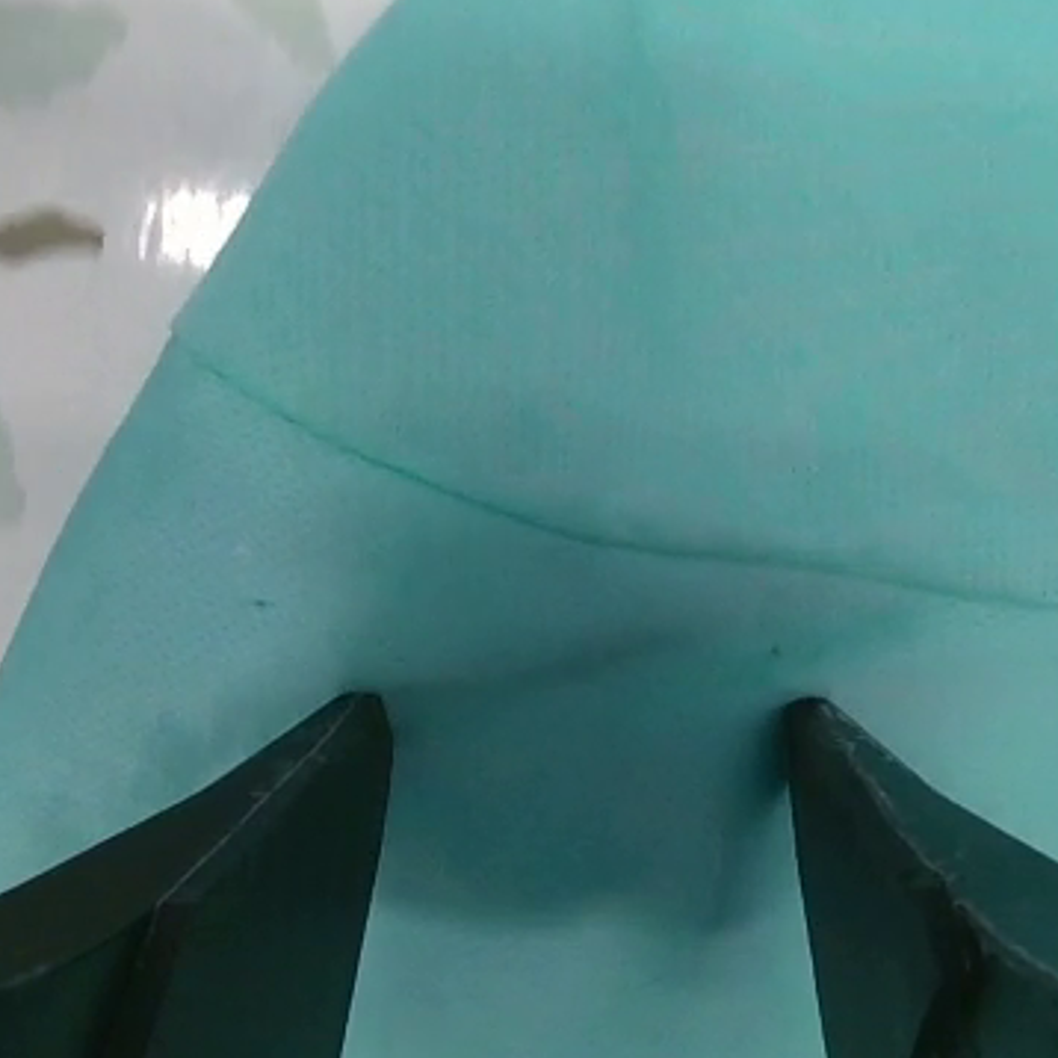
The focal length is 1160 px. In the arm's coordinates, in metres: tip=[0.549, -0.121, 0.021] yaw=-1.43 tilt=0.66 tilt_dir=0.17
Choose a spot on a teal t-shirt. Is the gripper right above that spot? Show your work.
Teal t-shirt: pixel (961, 276)
Where the gripper would land: (587, 707)
Offset right in the picture: about 0.046 m
Offset up in the picture: about 0.056 m
Picture right, in the arm's axes = (cos(yaw), sin(yaw)) = (cos(-1.43), sin(-1.43)) = (0.140, -0.990)
Picture up, in the arm's axes = (-sin(yaw), cos(yaw)) = (0.990, 0.140)
Move = offset right * picture right + offset up * picture up = 0.046 * (0.140, -0.990) + 0.056 * (0.990, 0.140) = (0.062, -0.038) m
Target = tip + move = (0.549, -0.121) + (0.062, -0.038) = (0.611, -0.159) m
Length of the move = sqrt(0.062^2 + (-0.038)^2) = 0.073 m
Lined up (within 0.02 m)? 0.073 >= 0.02, so no
